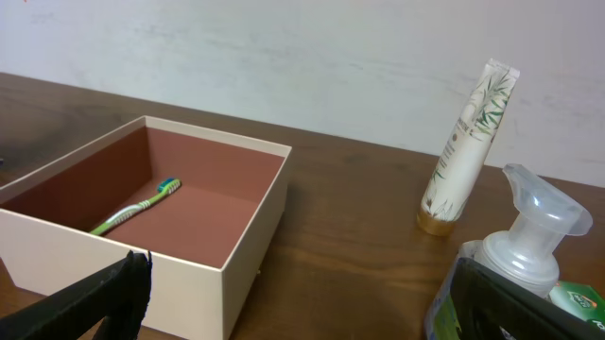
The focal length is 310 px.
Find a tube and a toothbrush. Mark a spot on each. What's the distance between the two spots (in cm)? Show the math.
Tube: at (455, 175), depth ≈ 33.5 cm
Toothbrush: at (168, 185), depth ≈ 39.0 cm
Difference in the image plane ≈ 33.8 cm
Depth difference = 39.0 − 33.5 = 5.5 cm
Straight-line distance = √(difference in the image plane² + depth difference²) = √(33.8² + 5.5²) = 34.2 cm
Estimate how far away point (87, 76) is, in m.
0.656
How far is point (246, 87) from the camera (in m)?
0.596
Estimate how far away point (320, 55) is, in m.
0.540
